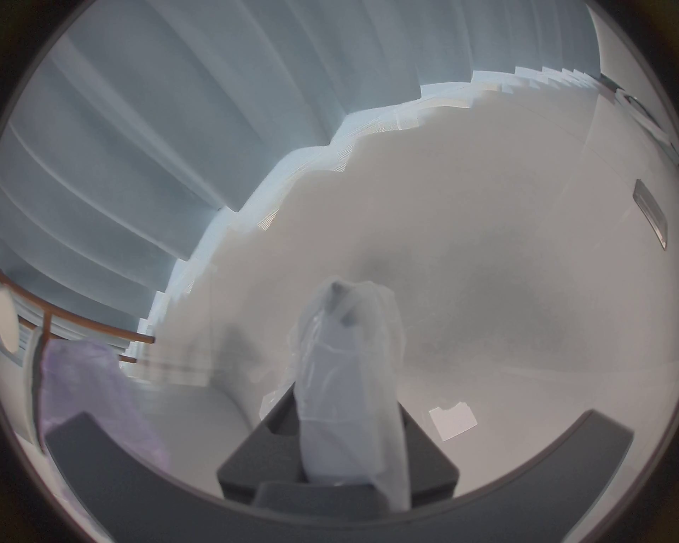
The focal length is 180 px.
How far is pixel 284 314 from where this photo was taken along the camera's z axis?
0.229m

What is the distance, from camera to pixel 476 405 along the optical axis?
0.352 ft

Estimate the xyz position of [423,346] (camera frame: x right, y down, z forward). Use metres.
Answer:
(0.076, 0.067, 0.148)

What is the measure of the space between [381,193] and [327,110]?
227 mm

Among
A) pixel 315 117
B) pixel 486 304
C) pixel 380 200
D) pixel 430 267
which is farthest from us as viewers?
pixel 315 117

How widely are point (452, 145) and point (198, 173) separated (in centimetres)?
41.9

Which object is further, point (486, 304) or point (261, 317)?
point (261, 317)

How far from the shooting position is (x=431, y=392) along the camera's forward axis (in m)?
0.129

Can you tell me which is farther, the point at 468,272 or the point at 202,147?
the point at 202,147

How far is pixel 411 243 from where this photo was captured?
0.617ft

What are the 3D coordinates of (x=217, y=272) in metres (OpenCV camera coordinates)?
(-0.260, 0.001, 0.350)

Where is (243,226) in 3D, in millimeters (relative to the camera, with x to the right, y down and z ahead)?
(-204, -96, 360)

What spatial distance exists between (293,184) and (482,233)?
0.322 meters

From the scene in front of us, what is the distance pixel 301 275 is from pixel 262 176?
260mm

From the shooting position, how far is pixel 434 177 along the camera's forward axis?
0.201m

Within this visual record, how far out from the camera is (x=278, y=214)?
31.3 cm

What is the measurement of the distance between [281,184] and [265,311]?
262 mm

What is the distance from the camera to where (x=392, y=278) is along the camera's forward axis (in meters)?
0.184

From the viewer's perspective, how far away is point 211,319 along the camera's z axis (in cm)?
30.5

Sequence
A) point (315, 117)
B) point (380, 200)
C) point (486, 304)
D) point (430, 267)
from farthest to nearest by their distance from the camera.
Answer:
point (315, 117)
point (380, 200)
point (430, 267)
point (486, 304)

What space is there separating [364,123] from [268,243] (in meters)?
0.309

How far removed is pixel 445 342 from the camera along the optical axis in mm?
140

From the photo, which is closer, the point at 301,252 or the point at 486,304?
the point at 486,304
